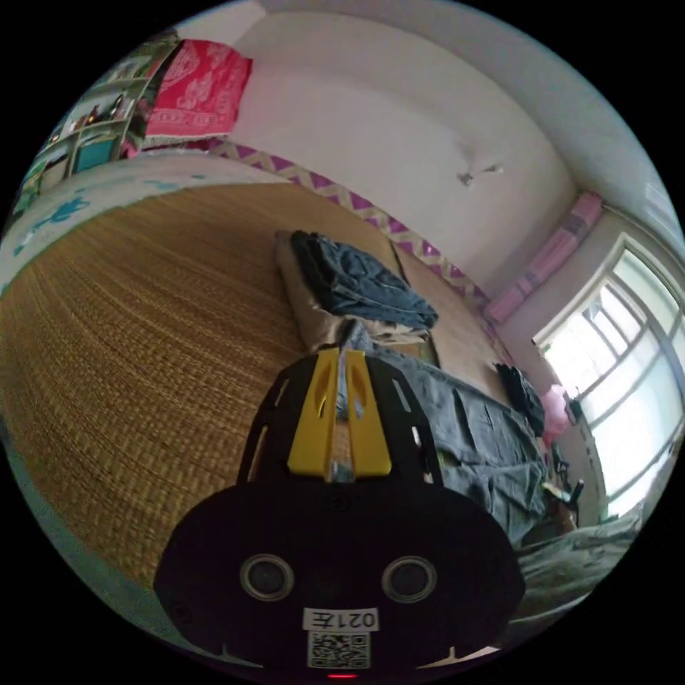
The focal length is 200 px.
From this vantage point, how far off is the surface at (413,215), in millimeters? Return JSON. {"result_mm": 1646}
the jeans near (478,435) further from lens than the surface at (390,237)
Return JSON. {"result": false}
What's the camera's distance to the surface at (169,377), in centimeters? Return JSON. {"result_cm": 19.5}
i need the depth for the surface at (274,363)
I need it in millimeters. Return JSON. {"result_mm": 296}
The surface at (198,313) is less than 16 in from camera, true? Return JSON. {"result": true}
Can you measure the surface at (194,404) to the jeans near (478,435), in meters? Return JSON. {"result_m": 0.649}
